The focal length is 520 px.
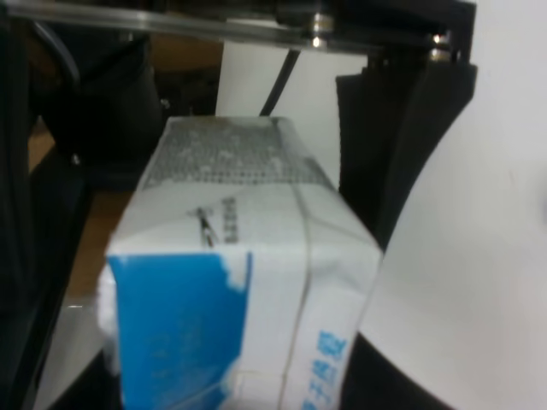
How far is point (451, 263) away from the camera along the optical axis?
27.3 centimetres

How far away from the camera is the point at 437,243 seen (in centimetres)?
27.5

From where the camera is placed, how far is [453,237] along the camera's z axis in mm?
274

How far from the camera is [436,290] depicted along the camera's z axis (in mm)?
271

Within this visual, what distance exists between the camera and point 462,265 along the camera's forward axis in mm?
271

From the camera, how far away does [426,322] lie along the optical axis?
269 mm

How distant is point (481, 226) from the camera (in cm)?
27.2

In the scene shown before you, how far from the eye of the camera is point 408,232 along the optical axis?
27.5cm
